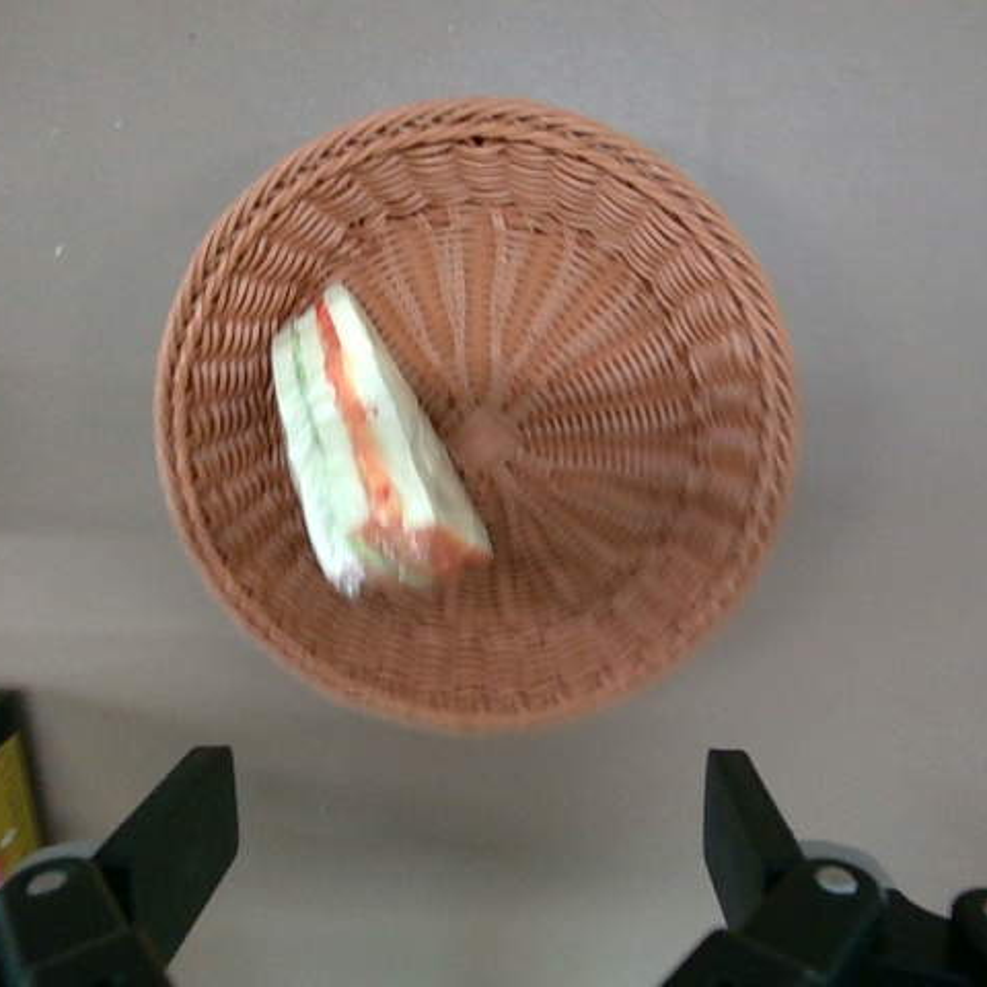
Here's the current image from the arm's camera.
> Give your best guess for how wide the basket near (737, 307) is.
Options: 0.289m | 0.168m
0.289m
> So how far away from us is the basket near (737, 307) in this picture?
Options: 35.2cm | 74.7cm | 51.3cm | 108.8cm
35.2cm
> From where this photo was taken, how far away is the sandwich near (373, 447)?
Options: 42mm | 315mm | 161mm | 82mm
315mm
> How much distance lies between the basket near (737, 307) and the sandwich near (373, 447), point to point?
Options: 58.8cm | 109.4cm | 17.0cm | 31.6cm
17.0cm
